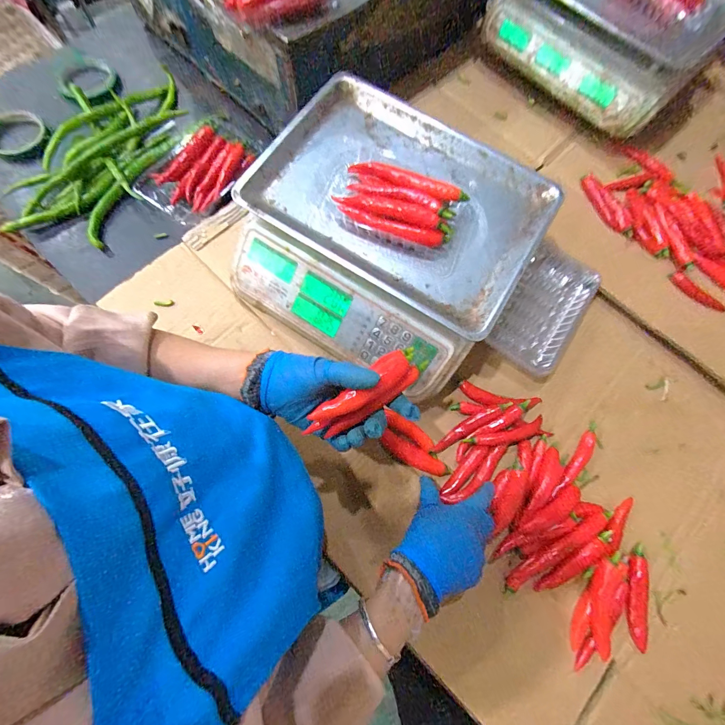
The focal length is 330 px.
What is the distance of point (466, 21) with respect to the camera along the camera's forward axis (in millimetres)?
589

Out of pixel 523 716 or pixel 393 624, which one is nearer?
pixel 393 624

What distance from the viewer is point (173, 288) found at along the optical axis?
0.481m

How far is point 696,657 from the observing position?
0.388m

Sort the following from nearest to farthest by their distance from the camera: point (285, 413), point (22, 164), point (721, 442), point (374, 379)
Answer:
point (374, 379)
point (285, 413)
point (721, 442)
point (22, 164)

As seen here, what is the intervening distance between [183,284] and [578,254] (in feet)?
1.904

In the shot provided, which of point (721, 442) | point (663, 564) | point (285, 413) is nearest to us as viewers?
point (285, 413)

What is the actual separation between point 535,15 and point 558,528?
30.55 inches

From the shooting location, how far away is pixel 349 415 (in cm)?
31.9

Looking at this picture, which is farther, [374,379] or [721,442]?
[721,442]

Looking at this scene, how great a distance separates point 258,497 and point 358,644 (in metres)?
0.177

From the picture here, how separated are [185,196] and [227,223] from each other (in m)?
0.082

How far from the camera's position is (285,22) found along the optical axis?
0.394 meters

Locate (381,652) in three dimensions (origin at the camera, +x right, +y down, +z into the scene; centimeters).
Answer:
(1.7, 25.5, 29.3)

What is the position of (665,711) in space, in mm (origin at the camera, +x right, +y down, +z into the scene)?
(343, 395, 376)

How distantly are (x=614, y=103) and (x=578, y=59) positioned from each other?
92 millimetres

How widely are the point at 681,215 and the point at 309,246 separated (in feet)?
1.953

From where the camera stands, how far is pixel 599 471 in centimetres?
44.0

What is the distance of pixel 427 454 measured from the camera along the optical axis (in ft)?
1.407

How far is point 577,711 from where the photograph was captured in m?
0.370

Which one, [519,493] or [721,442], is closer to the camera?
[519,493]

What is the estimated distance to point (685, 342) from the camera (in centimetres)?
48.0

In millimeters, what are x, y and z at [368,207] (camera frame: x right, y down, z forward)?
(6, -177, 379)
